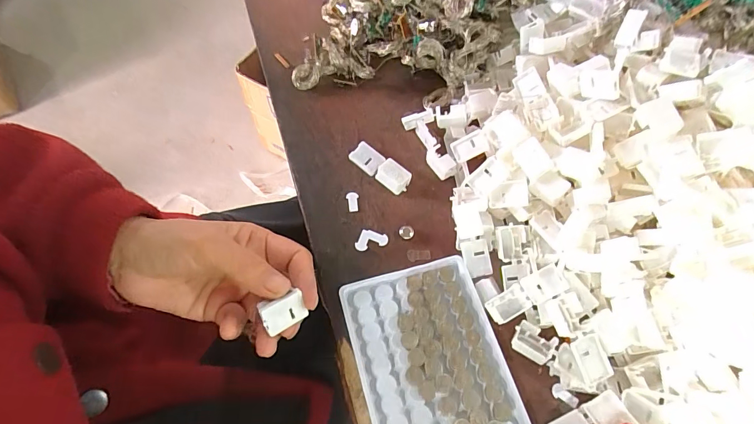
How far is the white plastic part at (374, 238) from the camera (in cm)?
29.9
